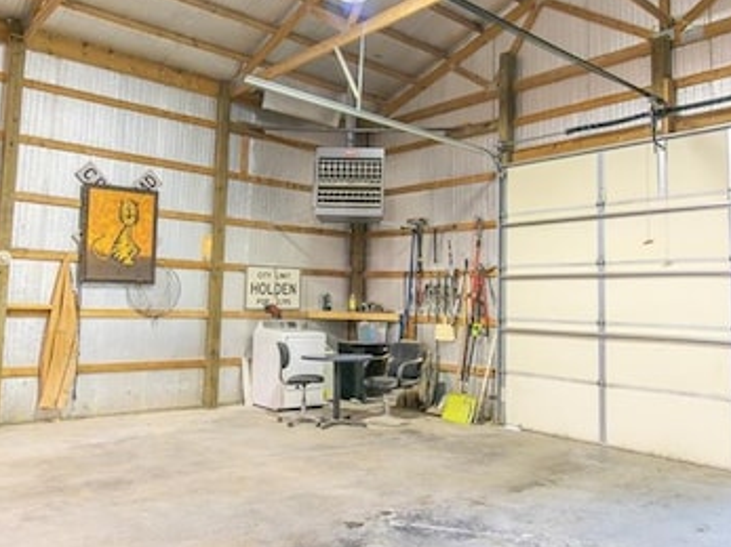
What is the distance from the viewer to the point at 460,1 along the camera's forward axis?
4208 mm

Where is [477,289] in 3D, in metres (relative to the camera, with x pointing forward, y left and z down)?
(7.47, -1.35, 0.19)

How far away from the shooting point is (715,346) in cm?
558

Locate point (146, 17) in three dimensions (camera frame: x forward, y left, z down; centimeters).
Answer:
(652, 247, -287)

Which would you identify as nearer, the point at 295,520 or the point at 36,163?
the point at 295,520

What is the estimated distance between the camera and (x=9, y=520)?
334 centimetres

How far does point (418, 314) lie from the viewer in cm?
823

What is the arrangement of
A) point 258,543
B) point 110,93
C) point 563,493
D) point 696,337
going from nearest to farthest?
point 258,543 → point 563,493 → point 696,337 → point 110,93

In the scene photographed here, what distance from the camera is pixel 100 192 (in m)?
6.61

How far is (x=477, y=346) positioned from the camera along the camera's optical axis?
7499 millimetres

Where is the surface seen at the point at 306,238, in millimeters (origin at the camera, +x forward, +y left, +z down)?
(8637, 882, -511)

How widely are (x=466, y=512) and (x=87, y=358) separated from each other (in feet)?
15.0

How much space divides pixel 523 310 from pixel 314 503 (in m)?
3.96

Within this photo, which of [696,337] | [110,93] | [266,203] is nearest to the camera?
[696,337]

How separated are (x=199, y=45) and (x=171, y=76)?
1.79ft

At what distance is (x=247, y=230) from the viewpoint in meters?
7.98

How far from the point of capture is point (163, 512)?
11.8 ft

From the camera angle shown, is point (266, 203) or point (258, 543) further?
point (266, 203)

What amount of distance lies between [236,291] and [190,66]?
2911 millimetres

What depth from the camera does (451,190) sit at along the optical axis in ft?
26.4

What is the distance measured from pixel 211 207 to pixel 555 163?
4.20m

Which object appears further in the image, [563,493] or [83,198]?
[83,198]

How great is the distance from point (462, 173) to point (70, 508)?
5.99 metres
